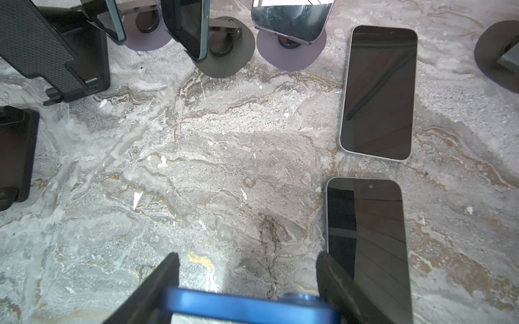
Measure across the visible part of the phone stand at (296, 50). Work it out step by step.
True size ≈ 7.9 cm
Endpoints: (258, 50), (322, 50)
Size in pixels = 322 - 258 = 64 px
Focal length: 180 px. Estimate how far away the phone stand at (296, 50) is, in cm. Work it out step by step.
Depth = focal length · true size / size in pixels = 180 · 7.9 / 64 = 22.2 cm
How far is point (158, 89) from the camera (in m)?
0.236
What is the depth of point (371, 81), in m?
0.203
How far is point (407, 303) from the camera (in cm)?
15.9
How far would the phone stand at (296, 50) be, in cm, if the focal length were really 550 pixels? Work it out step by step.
Depth = focal length · true size / size in pixels = 550 · 7.9 / 64 = 67.9 cm
